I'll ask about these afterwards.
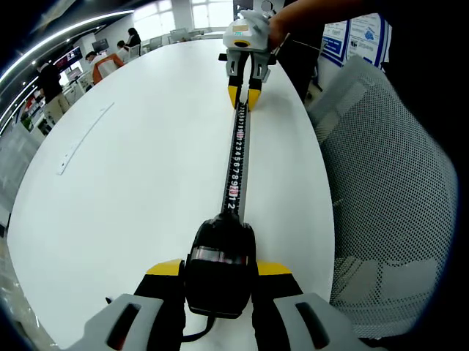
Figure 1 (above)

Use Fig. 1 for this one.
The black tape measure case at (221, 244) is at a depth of 3.6 inches.
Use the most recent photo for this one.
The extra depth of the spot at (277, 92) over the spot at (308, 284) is 8.0 inches.
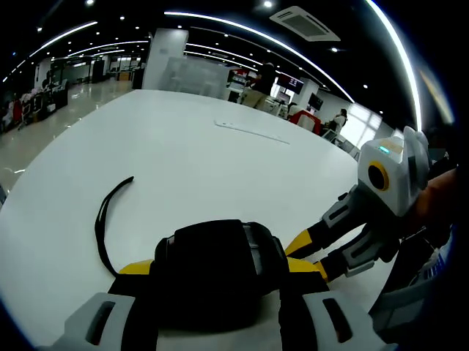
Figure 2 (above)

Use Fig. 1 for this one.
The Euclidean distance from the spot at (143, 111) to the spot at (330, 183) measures 16.9 inches.
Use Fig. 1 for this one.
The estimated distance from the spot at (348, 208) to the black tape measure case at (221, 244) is 8.2 inches.
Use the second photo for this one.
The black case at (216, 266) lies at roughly 2.5 inches from the camera.
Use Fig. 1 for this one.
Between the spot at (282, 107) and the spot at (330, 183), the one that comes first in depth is the spot at (330, 183).
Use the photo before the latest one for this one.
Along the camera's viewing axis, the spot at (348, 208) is 7.1 inches out.
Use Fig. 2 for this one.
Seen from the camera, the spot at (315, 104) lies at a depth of 157.4 inches.
